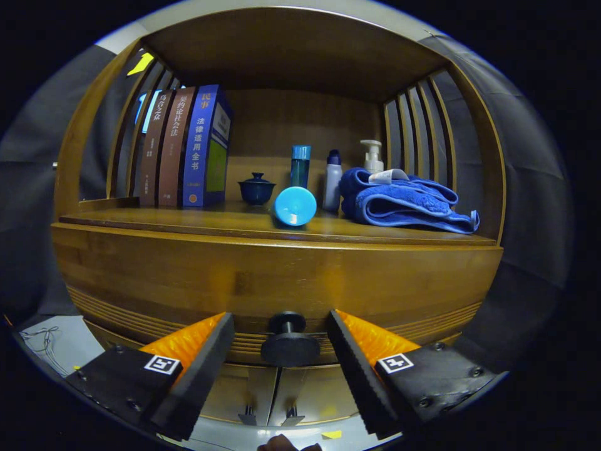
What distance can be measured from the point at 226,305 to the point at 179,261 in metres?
0.05

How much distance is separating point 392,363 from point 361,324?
0.05 m

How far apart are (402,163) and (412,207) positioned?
25.9cm

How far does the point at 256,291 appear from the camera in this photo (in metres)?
0.13

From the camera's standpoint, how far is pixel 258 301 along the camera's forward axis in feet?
0.42

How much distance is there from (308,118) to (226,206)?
0.33 metres

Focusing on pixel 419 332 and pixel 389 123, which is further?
pixel 389 123

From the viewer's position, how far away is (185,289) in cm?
12.1

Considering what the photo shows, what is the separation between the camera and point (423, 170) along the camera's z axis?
1.107ft

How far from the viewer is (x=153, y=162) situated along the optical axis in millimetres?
262

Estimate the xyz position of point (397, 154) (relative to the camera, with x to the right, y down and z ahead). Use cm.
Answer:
(24.3, -20.1, 43.8)

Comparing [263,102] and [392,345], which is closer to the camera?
[392,345]

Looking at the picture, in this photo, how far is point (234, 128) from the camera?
43.0 centimetres

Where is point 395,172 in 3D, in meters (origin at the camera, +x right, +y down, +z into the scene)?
(0.119, -0.075, 0.226)

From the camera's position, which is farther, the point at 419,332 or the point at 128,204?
the point at 128,204

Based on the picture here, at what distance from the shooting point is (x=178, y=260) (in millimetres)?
118

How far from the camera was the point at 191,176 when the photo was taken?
28.8 centimetres

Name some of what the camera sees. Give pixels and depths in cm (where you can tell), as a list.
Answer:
- small dark blue lidded cup (256, 188): 36.0 cm
- dark cap (333, 157): 38.6 cm
- folded blue towel (404, 202): 20.3 cm
- tall teal bottle (300, 165): 37.3 cm
- pump bottle (372, 155): 39.8 cm
- worktop (176, 220)
